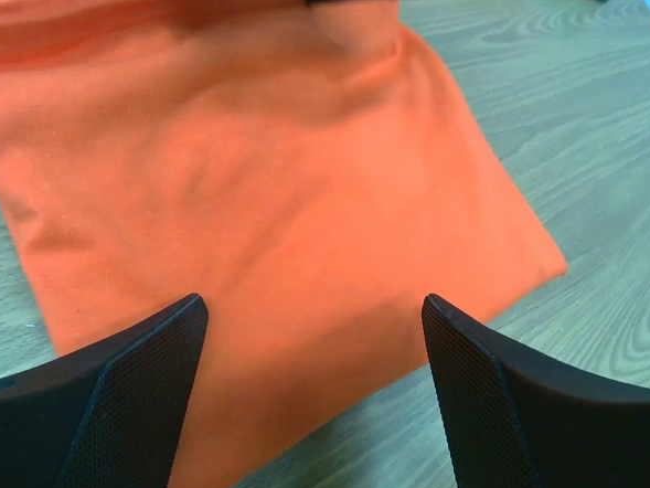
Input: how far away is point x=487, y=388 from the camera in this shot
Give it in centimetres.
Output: about 9.0 centimetres
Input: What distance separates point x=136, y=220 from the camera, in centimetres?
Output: about 14.9 centimetres
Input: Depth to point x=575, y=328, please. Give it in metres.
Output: about 0.218 metres
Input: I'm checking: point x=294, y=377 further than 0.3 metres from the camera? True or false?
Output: false
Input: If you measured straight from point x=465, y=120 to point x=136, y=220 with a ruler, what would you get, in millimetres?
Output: about 168 millimetres
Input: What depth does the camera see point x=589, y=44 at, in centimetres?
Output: about 35.6 centimetres
